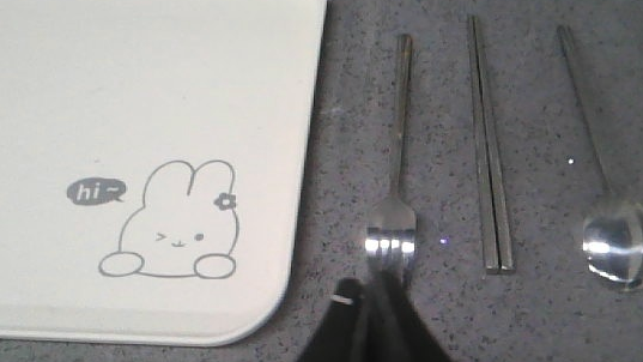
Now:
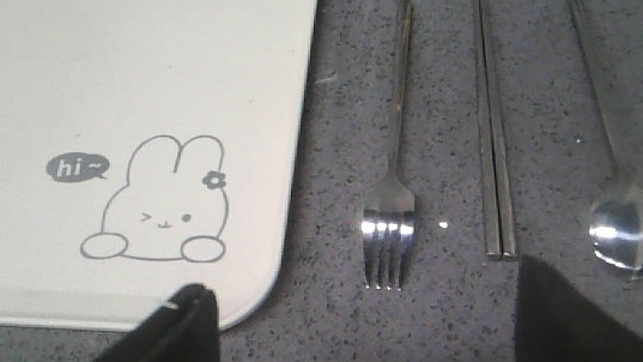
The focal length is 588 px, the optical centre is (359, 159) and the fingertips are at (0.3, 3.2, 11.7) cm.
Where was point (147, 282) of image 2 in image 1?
[163, 297]
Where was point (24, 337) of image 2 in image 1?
[44, 351]
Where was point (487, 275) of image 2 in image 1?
[486, 288]
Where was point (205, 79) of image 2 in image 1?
[216, 108]
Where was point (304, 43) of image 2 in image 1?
[310, 74]
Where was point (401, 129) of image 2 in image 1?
[402, 153]
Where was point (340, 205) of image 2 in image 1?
[345, 224]
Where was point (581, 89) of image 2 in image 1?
[572, 114]
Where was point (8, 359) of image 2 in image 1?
out of view
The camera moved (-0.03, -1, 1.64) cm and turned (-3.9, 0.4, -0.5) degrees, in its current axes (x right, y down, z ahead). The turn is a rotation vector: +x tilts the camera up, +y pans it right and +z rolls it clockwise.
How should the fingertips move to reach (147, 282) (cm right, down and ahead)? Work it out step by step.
In image 1: (163, 297)
Lens distortion: small
Without the rotation = (163, 297) rotated by (3.9, -0.4, 0.5) degrees = (160, 254)
Shift in y = 254 - 282 = -28 px
Pixels from centre = 254 - 159 = 95 px
Depth = (focal length * move down - pixels from centre * move ahead) / shift = (588 * (-1) - 95 * 1.64) / (-28) = (-588 - 155.8) / (-28) = -743.8 / (-28) = 26.6 cm
Right of the camera = (x - centre x) * depth / focal length = (147 - 359) * 26.6 / 588 = -9.6 cm
Down from the camera = (y - centre y) * depth / focal length = (282 - 159) * 26.6 / 588 = 5.6 cm
From the fingertips = (right, down, depth) - fingertips = (-9.6, 5.6, 26.6) - (0.3, 3.2, 11.7) = (-9.9, 2.4, 14.9) cm
Between the fingers? no
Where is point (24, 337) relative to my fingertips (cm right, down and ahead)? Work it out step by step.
In image 1: (44, 351)
Lens distortion: small
Without the rotation = (44, 351) rotated by (3.9, -0.4, 0.5) degrees = (43, 306)
Shift in y = 306 - 337 = -31 px
Pixels from centre = 306 - 159 = 147 px
Depth = (focal length * move down - pixels from centre * move ahead) / shift = (588 * (-1) - 147 * 1.64) / (-31) = (-588 - 241.08) / (-31) = -829.08 / (-31) = 26.7 cm
Right of the camera ≈ -15.0 cm
Down from the camera ≈ 8.0 cm
From the fingertips = (right, down, depth) - fingertips = (-15.0, 8.0, 26.7) - (0.3, 3.2, 11.7) = (-15.3, 4.8, 15.0) cm
Between the fingers? no
